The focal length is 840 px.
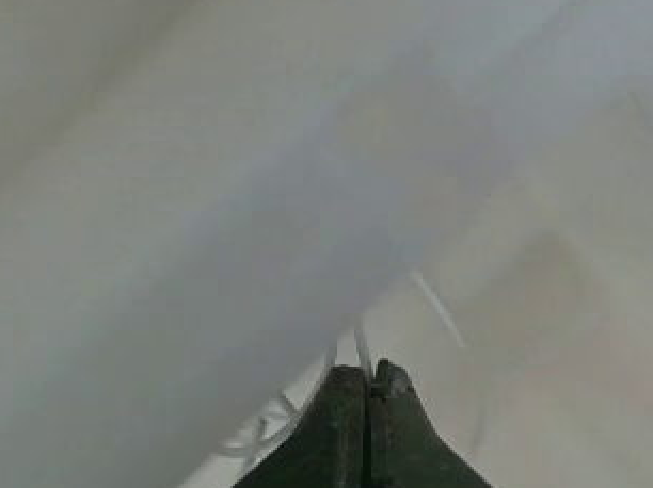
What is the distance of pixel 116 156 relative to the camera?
0.152 meters

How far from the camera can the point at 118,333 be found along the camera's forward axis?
0.284 feet

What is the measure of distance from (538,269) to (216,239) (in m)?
0.122

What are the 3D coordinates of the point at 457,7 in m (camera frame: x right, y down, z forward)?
(0.013, -0.023, 0.083)

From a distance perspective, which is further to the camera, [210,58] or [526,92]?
[210,58]

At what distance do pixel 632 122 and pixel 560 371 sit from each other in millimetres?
117

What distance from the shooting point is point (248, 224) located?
0.085 meters

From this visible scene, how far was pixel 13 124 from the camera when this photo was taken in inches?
5.80

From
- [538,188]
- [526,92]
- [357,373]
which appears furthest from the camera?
[538,188]

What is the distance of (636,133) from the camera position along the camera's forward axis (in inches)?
3.72

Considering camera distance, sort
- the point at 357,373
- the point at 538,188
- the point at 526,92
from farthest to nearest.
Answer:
the point at 538,188, the point at 357,373, the point at 526,92

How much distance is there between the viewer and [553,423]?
0.191 metres

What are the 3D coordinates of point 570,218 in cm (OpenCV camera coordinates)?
(5.4, -0.6, 18.2)

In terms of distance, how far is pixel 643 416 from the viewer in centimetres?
17.0

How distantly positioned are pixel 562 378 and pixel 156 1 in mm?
125

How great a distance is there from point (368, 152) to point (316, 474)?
36 mm

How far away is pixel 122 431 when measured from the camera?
0.089 m

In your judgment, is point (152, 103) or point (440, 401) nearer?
point (152, 103)

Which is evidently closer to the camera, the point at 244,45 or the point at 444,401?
the point at 244,45

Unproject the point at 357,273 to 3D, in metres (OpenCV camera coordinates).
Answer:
(0.003, 0.003, 0.090)

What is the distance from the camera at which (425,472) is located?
0.093m
